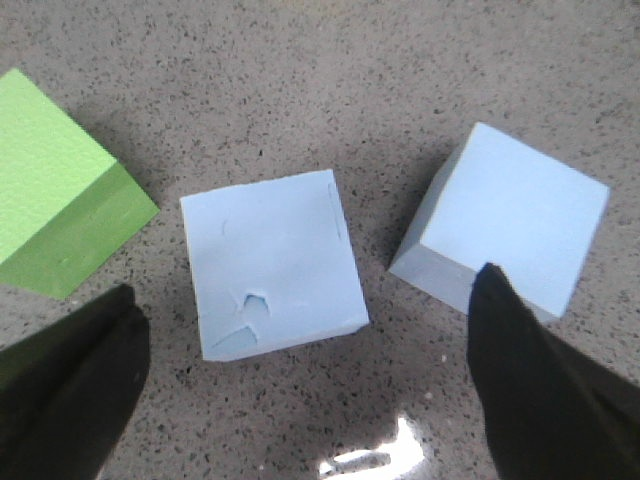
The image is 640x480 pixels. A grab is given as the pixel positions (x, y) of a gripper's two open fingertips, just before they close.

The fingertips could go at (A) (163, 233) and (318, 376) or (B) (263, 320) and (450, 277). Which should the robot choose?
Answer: A

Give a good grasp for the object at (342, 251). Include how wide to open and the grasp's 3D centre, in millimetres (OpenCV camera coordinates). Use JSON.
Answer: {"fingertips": [[177, 293], [368, 254]], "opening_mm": 82, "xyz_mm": [-19, 24, 208]}

